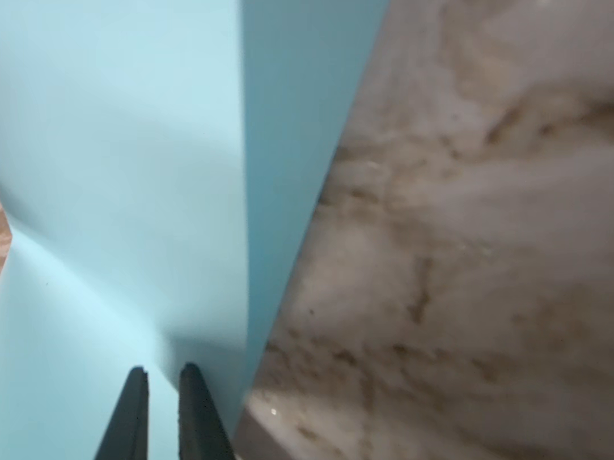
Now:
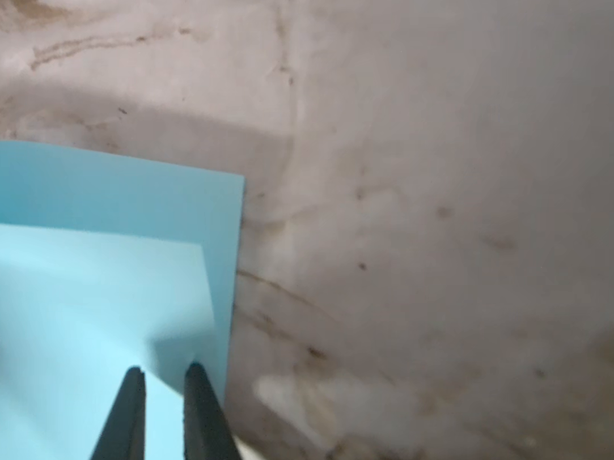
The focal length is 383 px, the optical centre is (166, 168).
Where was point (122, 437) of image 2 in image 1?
on the gripper
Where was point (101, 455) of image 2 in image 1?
on the gripper
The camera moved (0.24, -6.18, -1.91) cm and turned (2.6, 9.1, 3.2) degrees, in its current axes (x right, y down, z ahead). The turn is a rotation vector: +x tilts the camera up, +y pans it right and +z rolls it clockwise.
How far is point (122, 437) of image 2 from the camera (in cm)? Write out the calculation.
Same point in image 1: it moves with the camera, so can't triangulate
Estimated depth ≈ 7.0 cm
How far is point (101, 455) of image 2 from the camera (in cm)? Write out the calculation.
Same point in image 1: it moves with the camera, so can't triangulate
Estimated depth ≈ 6.7 cm
